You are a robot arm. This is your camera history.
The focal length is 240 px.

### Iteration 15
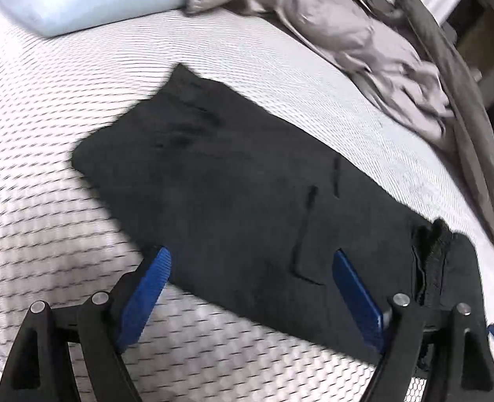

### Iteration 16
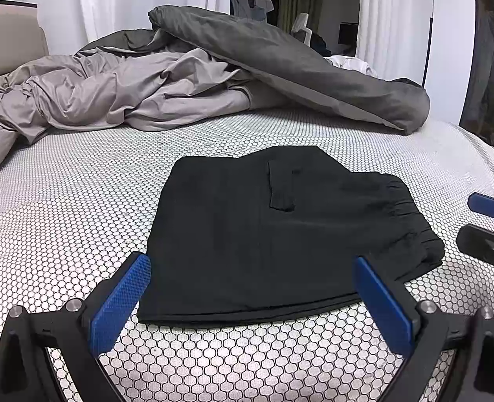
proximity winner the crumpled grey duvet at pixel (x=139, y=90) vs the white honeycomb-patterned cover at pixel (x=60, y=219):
The white honeycomb-patterned cover
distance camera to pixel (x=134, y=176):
429 mm
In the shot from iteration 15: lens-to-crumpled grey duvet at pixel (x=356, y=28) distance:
478 mm
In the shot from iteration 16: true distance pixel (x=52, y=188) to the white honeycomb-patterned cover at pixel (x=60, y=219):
134 mm
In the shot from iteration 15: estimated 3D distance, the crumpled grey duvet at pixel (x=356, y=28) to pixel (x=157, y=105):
591 mm
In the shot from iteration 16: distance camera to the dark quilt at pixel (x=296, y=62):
606 mm
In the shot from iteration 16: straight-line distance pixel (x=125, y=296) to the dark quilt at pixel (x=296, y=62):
706 mm
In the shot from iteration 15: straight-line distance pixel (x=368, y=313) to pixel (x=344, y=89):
544 mm
